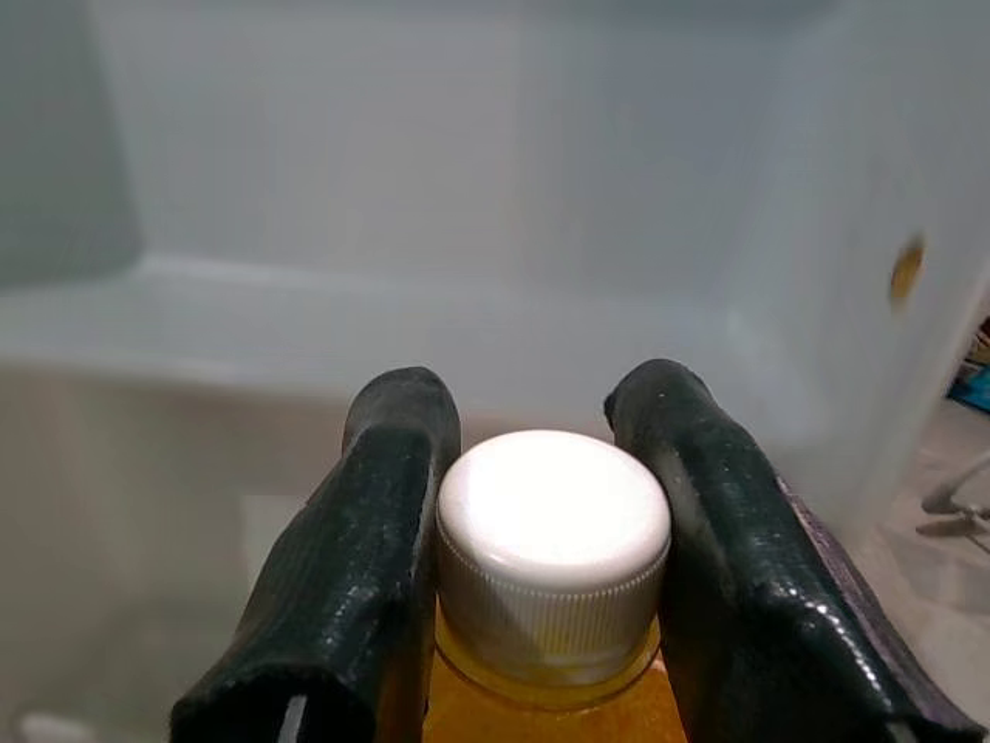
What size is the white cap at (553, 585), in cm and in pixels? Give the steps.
True size ≈ 2.9 cm
Edges: (553, 432), (553, 684)
Apparent size = 684 - 432 = 252 px
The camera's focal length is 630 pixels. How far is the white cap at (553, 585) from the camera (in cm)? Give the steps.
Distance = focal length · true size / apparent size = 630 · 2.9 / 252 = 7.2 cm
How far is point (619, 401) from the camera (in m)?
0.097
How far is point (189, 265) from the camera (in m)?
0.245
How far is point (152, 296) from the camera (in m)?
0.236
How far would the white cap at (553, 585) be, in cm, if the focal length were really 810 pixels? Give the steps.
Distance = focal length · true size / apparent size = 810 · 2.9 / 252 = 9.3 cm
